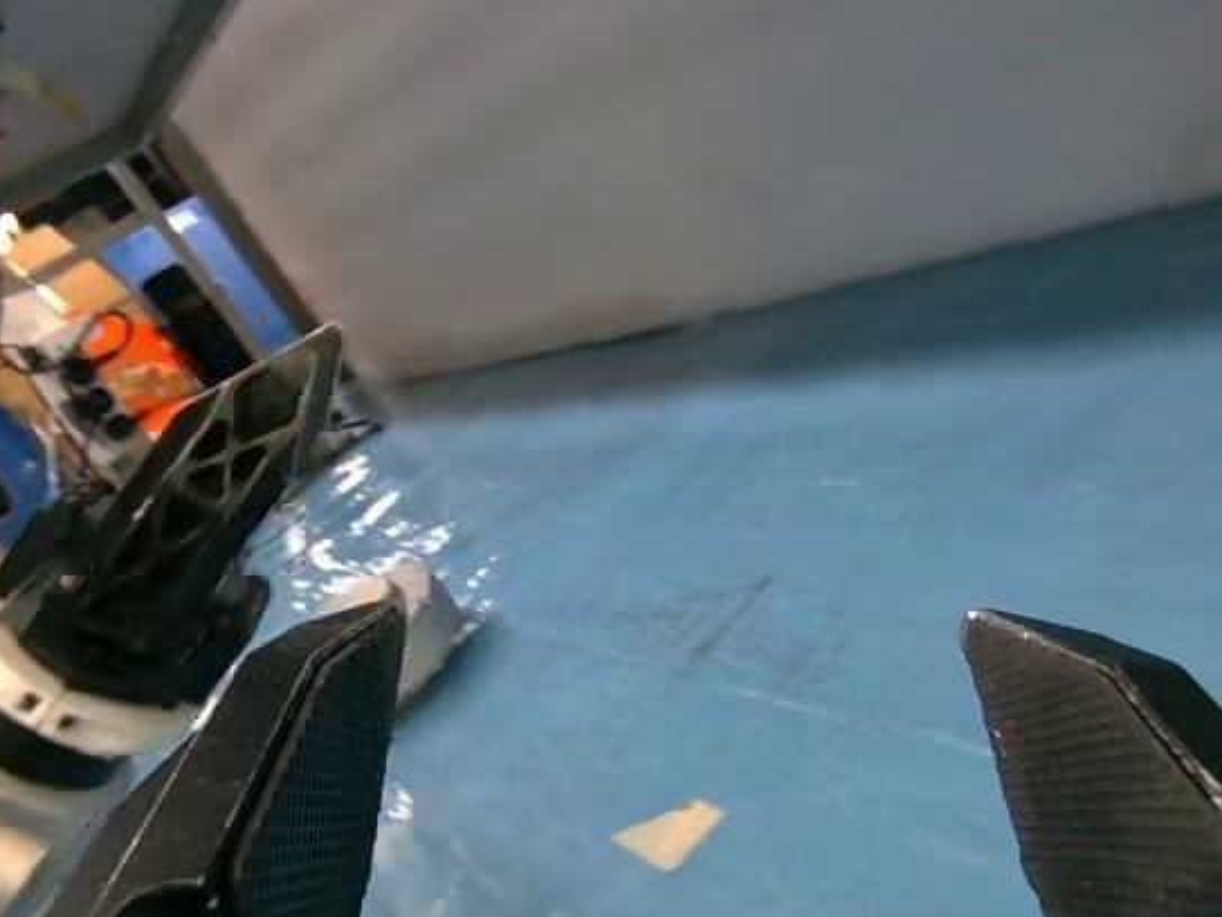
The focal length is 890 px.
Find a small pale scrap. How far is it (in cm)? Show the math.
Pixel: (670, 837)
Endpoints: (635, 855), (720, 819)
Size in the image = √((720 − 635)² + (855 − 819)²) = 92 px
True size ≈ 2.8 cm
Distance from the camera = focal length × true size / size in the image = 890 × 2.8 / 92 = 27.1 cm
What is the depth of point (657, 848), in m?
0.263
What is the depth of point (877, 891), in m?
0.217
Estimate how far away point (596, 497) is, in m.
0.505
